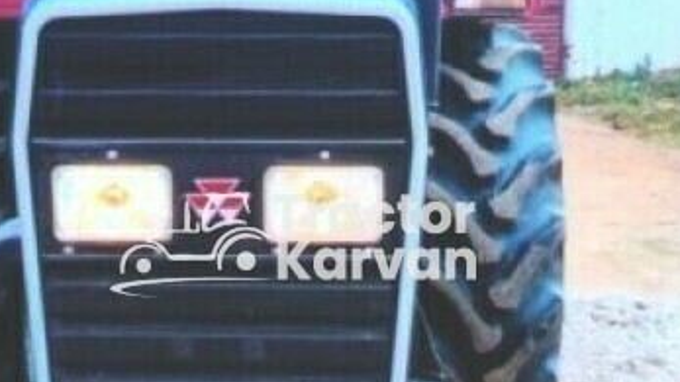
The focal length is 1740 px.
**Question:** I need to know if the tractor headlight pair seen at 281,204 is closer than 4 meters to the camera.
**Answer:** yes

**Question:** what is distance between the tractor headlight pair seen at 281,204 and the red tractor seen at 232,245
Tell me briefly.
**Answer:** Roughly 0.10 meters.

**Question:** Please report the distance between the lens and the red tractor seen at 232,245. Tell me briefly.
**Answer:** Maybe 2.58 meters.

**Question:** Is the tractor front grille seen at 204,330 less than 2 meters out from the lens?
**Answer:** no

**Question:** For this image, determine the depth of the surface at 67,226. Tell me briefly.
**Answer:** Around 2.60 meters.

